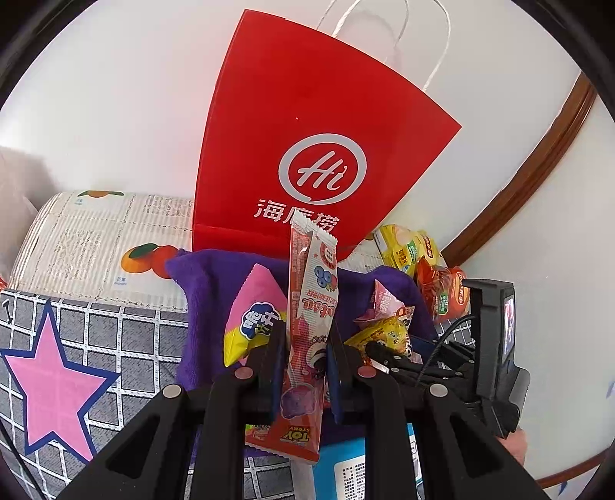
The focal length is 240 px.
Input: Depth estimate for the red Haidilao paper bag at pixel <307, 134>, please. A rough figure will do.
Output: roughly 0.17 m
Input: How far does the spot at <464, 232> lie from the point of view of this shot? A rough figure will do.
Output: roughly 0.59 m
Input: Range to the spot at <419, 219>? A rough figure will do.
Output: roughly 0.50 m
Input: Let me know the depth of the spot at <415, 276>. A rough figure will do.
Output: roughly 0.40 m
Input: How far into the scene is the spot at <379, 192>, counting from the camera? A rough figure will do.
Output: roughly 0.24 m
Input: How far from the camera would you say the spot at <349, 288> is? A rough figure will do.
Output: roughly 0.32 m
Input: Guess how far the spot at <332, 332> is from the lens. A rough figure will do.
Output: roughly 0.11 m
